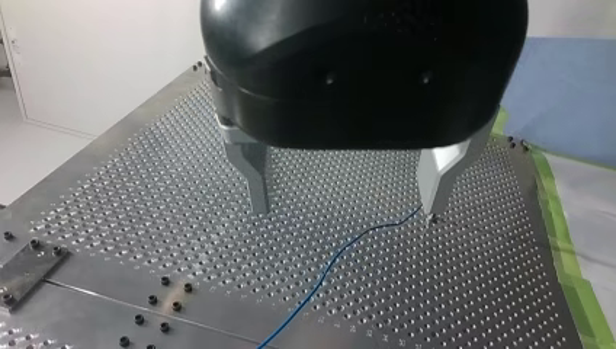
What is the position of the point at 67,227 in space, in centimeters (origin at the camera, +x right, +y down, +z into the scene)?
(-32.7, 5.2, 59.0)

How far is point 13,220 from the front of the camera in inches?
23.04

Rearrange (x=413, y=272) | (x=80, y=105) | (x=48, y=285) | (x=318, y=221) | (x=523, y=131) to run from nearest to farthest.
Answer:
(x=48, y=285) → (x=413, y=272) → (x=318, y=221) → (x=523, y=131) → (x=80, y=105)

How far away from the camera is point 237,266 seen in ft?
1.915

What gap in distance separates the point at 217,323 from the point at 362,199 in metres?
0.340

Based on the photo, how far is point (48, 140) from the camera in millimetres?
1969

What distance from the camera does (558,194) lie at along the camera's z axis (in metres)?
0.876

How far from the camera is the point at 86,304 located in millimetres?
502

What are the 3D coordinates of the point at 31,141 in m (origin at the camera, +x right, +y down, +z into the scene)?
(-1.239, -0.204, 1.946)

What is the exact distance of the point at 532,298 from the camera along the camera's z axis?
627 mm

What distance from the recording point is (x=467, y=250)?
0.689m

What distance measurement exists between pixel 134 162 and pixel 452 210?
1.790ft

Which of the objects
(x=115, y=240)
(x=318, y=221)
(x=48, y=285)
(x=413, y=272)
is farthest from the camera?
(x=318, y=221)

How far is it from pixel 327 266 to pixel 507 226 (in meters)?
0.350

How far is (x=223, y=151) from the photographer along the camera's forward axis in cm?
80.2

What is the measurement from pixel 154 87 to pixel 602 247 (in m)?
1.565

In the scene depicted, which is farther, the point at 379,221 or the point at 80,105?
the point at 80,105

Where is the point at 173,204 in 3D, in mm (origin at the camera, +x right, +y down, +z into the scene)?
(-209, 24, 663)

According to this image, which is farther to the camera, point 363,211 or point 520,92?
point 520,92

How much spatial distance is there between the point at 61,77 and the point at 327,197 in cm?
159.3

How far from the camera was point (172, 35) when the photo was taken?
1.590 m

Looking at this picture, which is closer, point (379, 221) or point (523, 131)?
point (379, 221)

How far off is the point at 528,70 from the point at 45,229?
1.287 m
